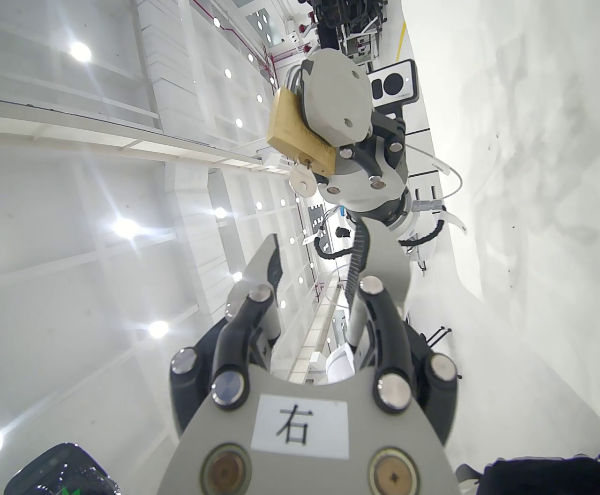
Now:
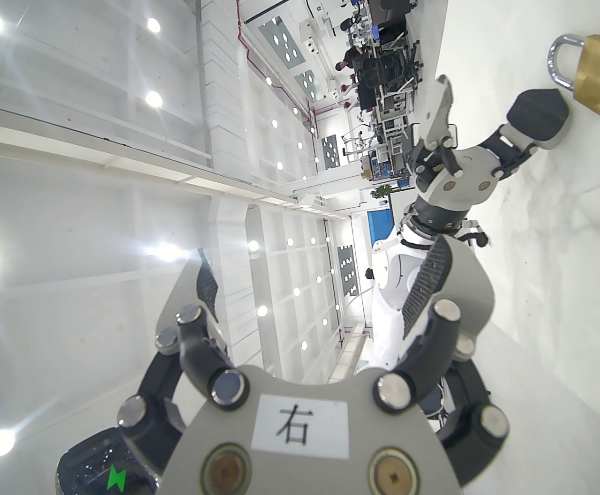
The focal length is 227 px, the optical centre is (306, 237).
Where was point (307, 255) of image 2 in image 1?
[278, 218]
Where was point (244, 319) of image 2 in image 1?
[221, 287]
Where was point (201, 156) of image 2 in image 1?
[146, 116]
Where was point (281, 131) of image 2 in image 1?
[236, 82]
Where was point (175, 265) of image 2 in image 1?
[135, 241]
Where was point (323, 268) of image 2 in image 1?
[295, 229]
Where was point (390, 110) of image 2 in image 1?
[354, 55]
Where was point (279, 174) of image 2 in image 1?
[239, 132]
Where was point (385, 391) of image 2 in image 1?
on the gripper
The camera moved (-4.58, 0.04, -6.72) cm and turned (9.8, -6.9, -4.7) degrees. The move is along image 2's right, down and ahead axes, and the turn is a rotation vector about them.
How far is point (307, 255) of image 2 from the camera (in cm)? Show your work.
Same point in image 1: (278, 218)
Lens distortion: small
With the camera's turn undone = (278, 218) rotated by (-9.8, 6.9, 4.7) degrees = (306, 256)
Shift in x = 306 - 307 = -1 px, too small to triangulate
Depth by eye ≈ 666.5 cm
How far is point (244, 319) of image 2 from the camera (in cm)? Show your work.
Same point in image 1: (221, 287)
Lens distortion: small
With the camera's turn undone = (221, 287) rotated by (-9.8, 6.9, 4.7) degrees = (242, 321)
Shift in x = 242 - 244 = -2 px, too small to triangulate
Depth by eye ≈ 413.1 cm
